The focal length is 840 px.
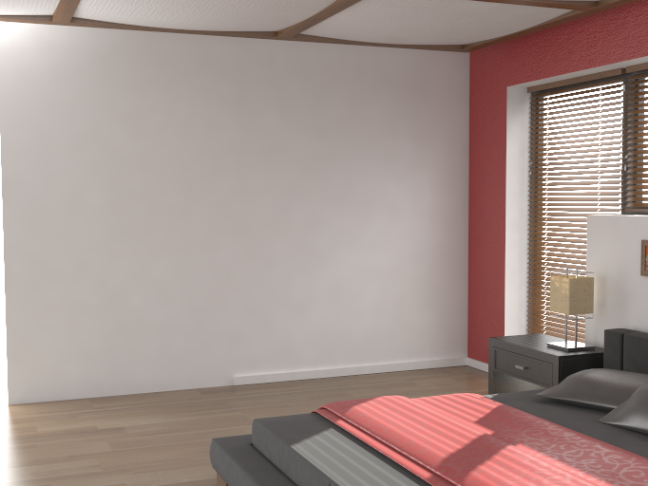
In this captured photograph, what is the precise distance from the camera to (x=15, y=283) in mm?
5332

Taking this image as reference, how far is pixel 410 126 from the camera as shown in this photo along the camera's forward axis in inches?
250

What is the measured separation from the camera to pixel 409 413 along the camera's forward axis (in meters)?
3.70

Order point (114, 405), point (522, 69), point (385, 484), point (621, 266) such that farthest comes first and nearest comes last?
point (522, 69)
point (114, 405)
point (621, 266)
point (385, 484)

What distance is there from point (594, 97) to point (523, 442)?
2.89 meters

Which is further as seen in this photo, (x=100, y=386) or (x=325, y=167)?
(x=325, y=167)

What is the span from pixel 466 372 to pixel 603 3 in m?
2.86

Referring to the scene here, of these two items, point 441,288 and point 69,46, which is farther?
point 441,288

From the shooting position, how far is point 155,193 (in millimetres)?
5644

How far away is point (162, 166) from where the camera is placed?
565 cm

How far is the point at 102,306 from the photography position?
5544 mm

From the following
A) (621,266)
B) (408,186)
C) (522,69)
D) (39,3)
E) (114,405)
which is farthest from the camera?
(408,186)

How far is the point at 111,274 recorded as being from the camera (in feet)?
18.2

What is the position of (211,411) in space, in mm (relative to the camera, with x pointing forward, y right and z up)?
(5175, -695, -1041)

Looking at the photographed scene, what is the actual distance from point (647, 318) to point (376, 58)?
8.94 ft

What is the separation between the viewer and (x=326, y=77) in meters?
6.07

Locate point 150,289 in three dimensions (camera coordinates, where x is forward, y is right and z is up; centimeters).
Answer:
(566, -117, -32)

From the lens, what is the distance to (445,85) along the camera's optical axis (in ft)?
21.1

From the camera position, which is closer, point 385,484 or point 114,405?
point 385,484

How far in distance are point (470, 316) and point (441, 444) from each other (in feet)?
11.2

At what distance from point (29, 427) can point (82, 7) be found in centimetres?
240

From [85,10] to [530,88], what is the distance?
312 centimetres

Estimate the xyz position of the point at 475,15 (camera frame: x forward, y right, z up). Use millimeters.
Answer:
(4822, 860, 1292)
